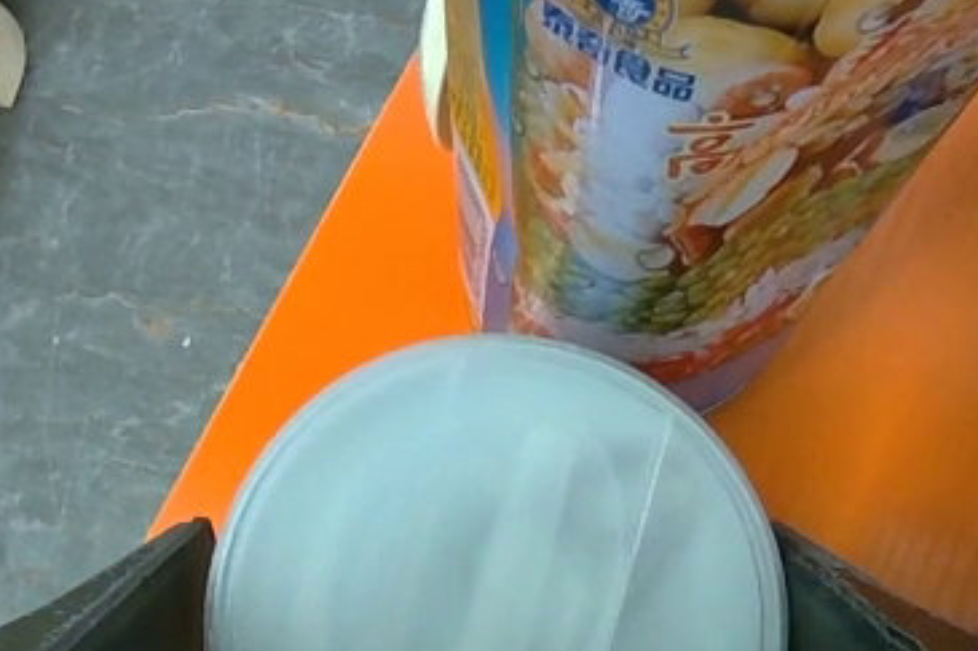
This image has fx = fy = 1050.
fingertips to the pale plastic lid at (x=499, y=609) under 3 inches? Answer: Yes
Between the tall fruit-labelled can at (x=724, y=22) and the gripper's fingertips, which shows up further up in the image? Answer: The tall fruit-labelled can at (x=724, y=22)
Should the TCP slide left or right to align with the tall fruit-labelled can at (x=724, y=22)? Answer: Right
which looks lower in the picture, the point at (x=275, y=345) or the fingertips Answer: The fingertips
